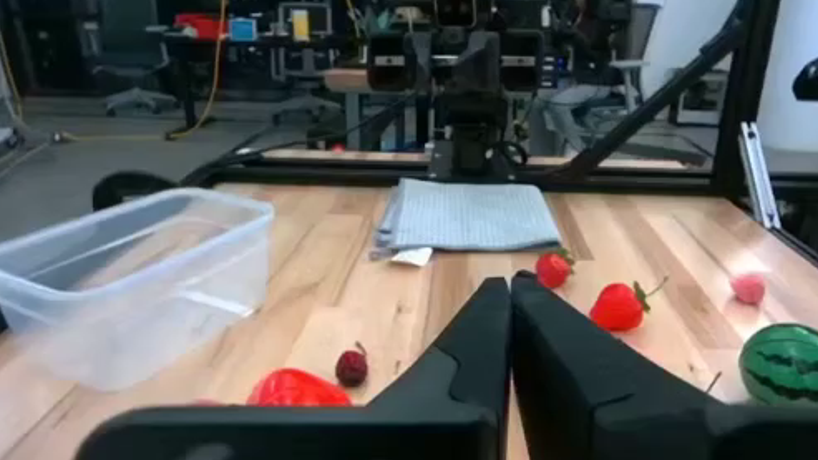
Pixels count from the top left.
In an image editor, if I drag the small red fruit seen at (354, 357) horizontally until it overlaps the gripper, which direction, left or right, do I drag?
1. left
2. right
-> 2
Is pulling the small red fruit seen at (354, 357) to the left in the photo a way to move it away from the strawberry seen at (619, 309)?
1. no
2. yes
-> 2
